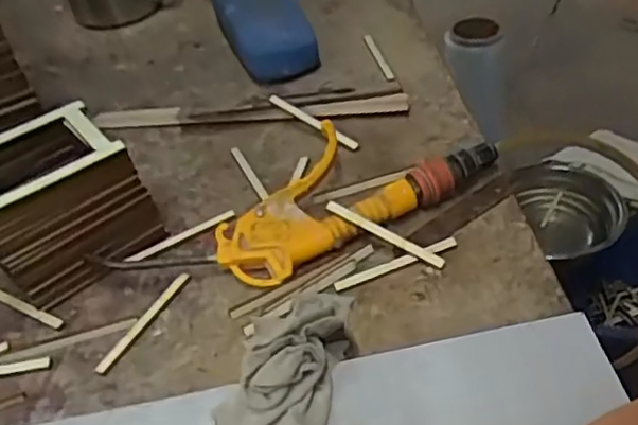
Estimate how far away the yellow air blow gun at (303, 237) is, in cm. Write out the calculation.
Opposite edges: (235, 277), (491, 145)
True size ≈ 19.0 cm
Size in the image = √((491 - 235)² + (277 - 145)²) = 288 px
Focal length ≈ 670 px
Distance = focal length × true size / size in the image = 670 × 19.0 / 288 = 44.2 cm
